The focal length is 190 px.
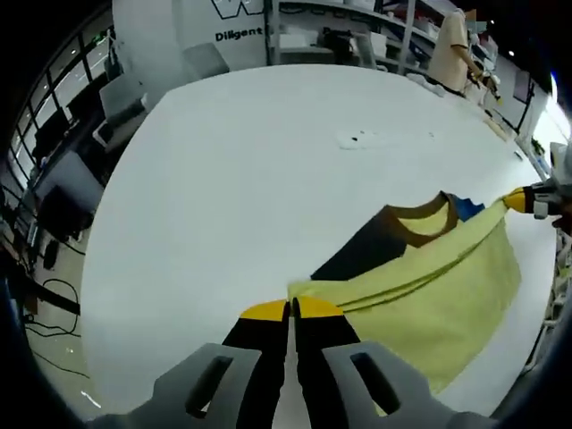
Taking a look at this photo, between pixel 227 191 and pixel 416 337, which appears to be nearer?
pixel 416 337

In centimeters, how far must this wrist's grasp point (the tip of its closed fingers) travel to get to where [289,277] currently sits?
4.1

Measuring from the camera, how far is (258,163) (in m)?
0.248

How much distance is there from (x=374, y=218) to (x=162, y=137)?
42.0 centimetres

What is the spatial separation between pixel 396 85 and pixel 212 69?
143.5cm

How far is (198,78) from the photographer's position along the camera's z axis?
1070 millimetres

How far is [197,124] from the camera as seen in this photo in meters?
0.323

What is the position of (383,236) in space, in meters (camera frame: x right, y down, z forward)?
(0.098, 0.023, 0.180)

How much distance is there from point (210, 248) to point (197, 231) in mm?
29

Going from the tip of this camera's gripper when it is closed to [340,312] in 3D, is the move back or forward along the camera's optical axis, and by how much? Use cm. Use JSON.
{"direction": "back", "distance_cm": 3.7}

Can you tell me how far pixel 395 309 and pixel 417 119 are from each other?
454 mm

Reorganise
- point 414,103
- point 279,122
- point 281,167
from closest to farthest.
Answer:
point 281,167 < point 279,122 < point 414,103

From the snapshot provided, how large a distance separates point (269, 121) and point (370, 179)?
20.5 centimetres

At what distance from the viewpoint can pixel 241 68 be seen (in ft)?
5.517

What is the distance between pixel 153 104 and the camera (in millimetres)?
1383

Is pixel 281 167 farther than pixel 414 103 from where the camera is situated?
No

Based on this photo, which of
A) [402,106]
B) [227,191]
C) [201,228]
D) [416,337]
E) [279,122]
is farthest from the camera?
[402,106]

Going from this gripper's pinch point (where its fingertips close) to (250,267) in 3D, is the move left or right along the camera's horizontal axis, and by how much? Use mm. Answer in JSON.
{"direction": "left", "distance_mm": 34}

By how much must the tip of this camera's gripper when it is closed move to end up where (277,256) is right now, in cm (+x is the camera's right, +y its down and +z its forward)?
(-0.9, -1.1, 5.1)

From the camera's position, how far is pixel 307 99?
36.8 cm

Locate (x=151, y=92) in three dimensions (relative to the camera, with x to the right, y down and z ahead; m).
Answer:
(-1.465, -1.290, 1.275)

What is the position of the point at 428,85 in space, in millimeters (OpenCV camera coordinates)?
(693, -647, 584)

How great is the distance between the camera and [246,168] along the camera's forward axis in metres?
0.242

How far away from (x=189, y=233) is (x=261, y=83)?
1.565 feet

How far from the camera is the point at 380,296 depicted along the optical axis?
132 mm

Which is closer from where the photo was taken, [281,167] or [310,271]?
[310,271]

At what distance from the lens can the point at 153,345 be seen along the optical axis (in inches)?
4.63
